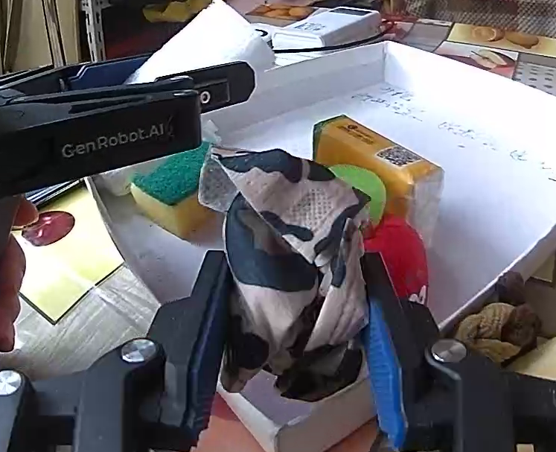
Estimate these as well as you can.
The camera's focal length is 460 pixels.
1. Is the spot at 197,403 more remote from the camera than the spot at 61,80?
No.
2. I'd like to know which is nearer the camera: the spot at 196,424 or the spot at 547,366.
spot at 196,424
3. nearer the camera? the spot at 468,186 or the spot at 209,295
spot at 209,295
